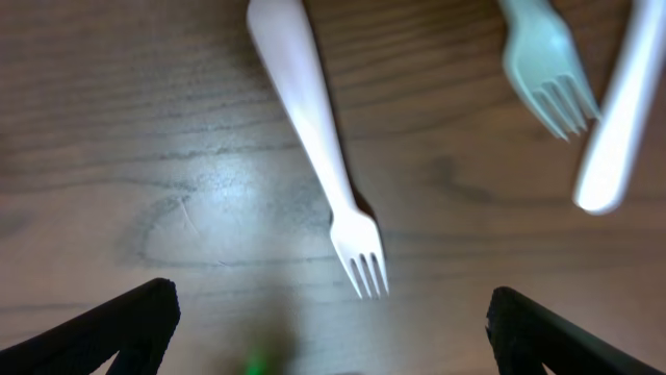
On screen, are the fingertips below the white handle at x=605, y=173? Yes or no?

Yes

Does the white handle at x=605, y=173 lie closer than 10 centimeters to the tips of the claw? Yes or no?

No

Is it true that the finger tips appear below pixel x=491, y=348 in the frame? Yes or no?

No

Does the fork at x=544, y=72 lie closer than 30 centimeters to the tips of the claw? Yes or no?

Yes

